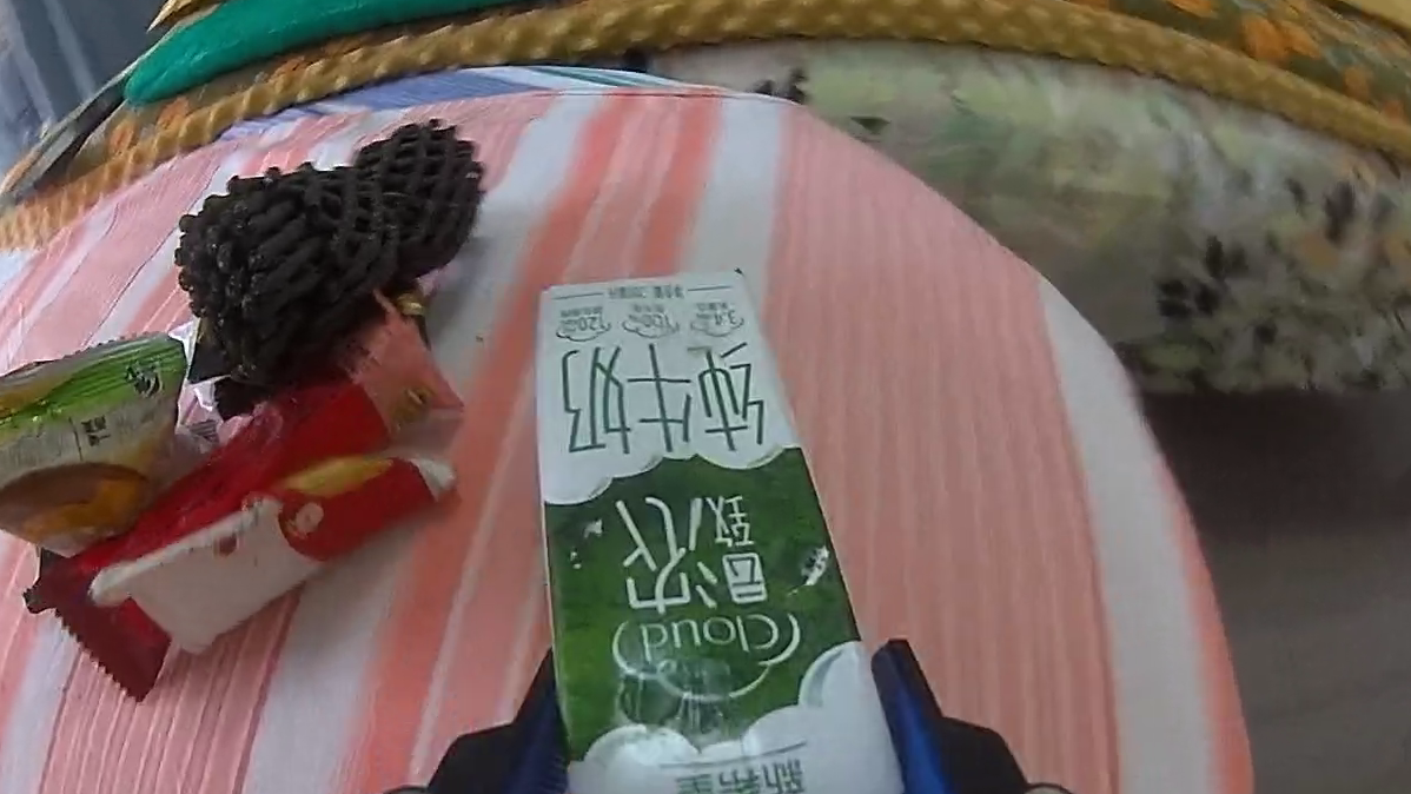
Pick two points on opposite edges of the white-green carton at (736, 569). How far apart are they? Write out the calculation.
Physical size ~ 4.7 cm
Edges: (550, 592), (837, 558)
Size in pixels = sqrt((837 - 550)**2 + (592 - 558)**2) = 289 px
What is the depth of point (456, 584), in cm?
16.3
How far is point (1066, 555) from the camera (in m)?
0.16
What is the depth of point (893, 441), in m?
0.18
